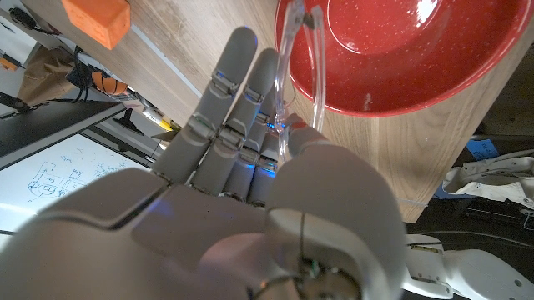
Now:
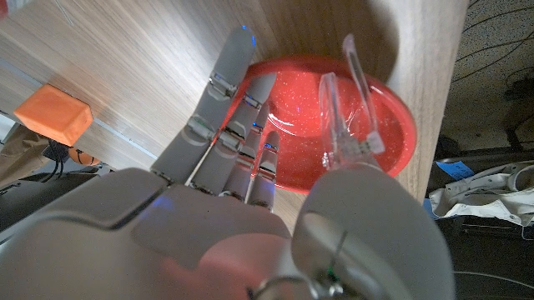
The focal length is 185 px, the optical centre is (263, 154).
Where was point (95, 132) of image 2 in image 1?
[129, 45]
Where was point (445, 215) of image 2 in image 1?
[455, 192]
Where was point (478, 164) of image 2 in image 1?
[507, 145]
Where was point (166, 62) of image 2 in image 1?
out of view
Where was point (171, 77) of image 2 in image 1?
out of view
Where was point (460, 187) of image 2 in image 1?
[479, 167]
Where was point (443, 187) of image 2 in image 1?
[460, 166]
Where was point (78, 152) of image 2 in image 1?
[104, 76]
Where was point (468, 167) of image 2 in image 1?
[495, 146]
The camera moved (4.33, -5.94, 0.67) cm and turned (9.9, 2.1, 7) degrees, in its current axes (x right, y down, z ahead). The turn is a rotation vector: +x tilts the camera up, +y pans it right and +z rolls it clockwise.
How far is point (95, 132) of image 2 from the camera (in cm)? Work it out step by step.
Match in image 1: (129, 45)
Lens distortion: small, but non-square pixels can throw off triangulation
Depth ≈ 37.5 cm
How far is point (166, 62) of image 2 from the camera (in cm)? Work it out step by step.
Match in image 1: out of view, so can't triangulate
Depth ≈ 18.7 cm
